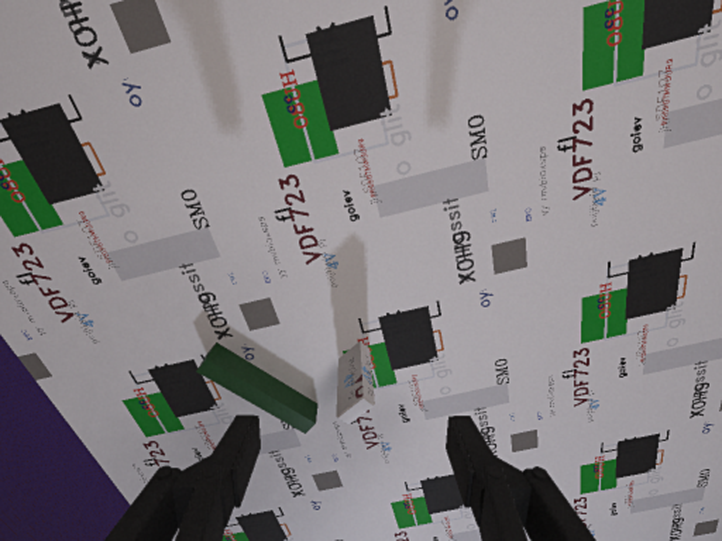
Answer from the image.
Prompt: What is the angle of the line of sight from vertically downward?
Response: 23 degrees.

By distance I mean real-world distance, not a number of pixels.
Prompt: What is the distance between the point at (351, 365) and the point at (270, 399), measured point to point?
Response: 2 inches.

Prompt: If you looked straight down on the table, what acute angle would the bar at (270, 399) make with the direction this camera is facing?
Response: 45 degrees.

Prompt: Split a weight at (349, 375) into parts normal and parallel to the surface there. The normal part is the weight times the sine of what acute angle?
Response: 0 degrees.

